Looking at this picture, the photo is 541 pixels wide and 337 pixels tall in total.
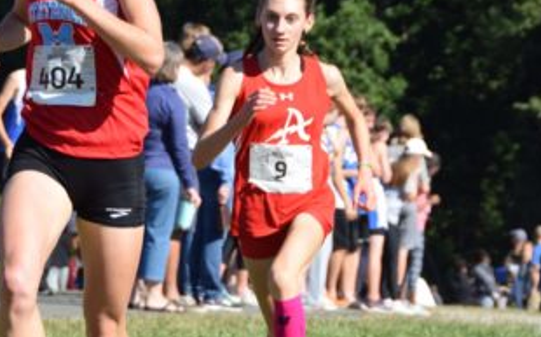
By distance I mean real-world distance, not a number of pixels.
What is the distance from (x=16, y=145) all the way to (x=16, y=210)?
12.5 inches

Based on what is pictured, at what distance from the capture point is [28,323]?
6.00 m

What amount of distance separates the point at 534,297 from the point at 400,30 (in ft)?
27.7

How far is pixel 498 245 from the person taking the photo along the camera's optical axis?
42.5 meters

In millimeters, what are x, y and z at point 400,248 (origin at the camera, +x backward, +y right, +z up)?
(-17772, 1201, -742)

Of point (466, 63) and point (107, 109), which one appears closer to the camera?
point (107, 109)

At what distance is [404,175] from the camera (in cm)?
1757

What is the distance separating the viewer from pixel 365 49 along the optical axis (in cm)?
3397

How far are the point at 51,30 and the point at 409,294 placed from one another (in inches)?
522

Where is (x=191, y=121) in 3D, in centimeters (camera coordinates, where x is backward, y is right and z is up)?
(-1458, -61, 36)

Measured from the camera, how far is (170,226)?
13.6m

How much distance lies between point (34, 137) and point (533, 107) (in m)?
30.5

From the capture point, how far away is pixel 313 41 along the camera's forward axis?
33756mm

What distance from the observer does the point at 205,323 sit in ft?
41.5

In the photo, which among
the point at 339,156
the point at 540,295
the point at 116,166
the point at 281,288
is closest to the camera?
the point at 116,166

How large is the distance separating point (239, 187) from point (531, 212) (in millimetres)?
30613

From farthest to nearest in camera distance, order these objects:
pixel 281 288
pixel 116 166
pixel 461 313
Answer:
pixel 461 313 > pixel 281 288 > pixel 116 166

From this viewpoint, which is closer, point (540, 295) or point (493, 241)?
point (540, 295)

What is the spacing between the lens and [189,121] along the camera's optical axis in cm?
1463

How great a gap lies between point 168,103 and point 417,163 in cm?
475

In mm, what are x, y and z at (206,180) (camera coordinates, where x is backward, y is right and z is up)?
(-14781, -493, -95)

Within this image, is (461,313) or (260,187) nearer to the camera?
(260,187)

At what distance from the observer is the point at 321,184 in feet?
27.7
